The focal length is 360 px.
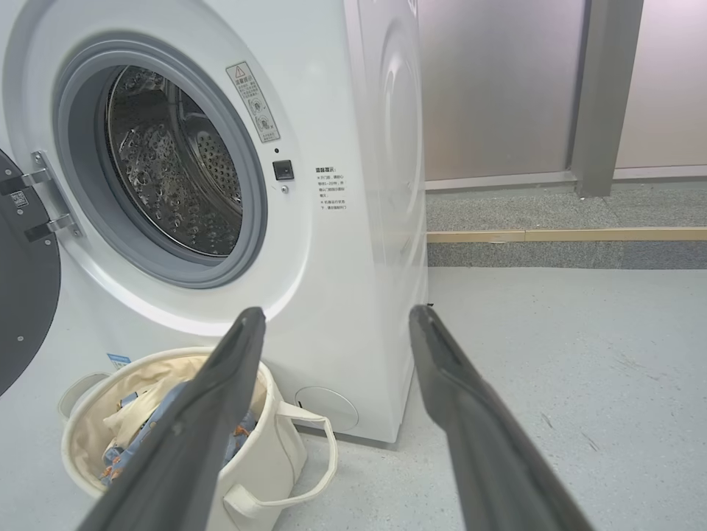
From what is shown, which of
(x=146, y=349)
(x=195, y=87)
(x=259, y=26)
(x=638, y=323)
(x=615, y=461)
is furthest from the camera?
(x=638, y=323)

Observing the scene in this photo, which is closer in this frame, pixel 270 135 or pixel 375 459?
pixel 270 135

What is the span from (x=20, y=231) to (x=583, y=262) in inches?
48.84

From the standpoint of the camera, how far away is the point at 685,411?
616 mm

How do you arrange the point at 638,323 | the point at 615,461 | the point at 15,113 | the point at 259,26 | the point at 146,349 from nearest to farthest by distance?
the point at 259,26 < the point at 15,113 < the point at 615,461 < the point at 146,349 < the point at 638,323

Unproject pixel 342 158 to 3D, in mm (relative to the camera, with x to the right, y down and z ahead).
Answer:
(-13, -113, 381)

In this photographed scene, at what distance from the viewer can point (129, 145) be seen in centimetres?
59.5

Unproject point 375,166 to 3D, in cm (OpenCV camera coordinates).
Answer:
(2.5, -11.7, 42.9)

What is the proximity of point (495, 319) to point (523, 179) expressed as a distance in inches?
23.77

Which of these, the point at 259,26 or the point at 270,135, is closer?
the point at 259,26

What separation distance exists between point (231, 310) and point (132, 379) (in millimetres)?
212

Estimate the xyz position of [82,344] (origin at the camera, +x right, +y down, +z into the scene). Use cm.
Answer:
(-58.0, 16.7, 73.6)

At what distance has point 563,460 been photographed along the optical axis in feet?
1.873

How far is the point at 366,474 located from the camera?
1.928ft

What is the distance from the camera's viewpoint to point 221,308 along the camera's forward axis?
583 millimetres

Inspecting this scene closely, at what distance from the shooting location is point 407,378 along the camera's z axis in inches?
26.31

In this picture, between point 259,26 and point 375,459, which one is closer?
point 259,26

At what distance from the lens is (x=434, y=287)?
104.3cm

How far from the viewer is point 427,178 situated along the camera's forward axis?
4.503 feet

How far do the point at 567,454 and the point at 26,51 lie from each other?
968 millimetres

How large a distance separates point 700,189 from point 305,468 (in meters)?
1.339

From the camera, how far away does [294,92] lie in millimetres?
362

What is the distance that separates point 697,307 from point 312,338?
894 mm
